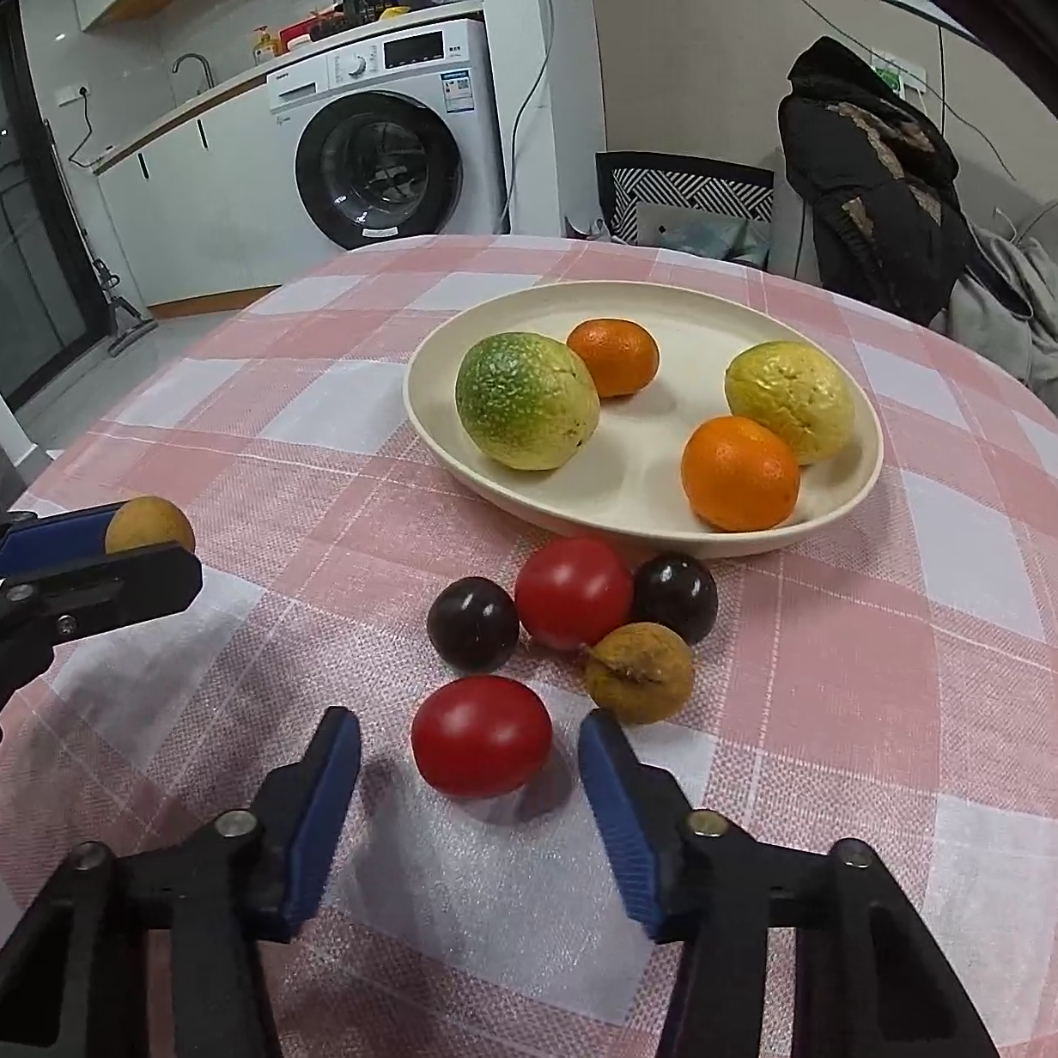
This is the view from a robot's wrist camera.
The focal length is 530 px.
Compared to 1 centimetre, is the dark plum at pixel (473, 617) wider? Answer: Yes
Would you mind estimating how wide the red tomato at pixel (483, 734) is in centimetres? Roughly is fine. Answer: 3
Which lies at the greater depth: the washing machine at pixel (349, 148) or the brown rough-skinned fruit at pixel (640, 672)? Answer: washing machine
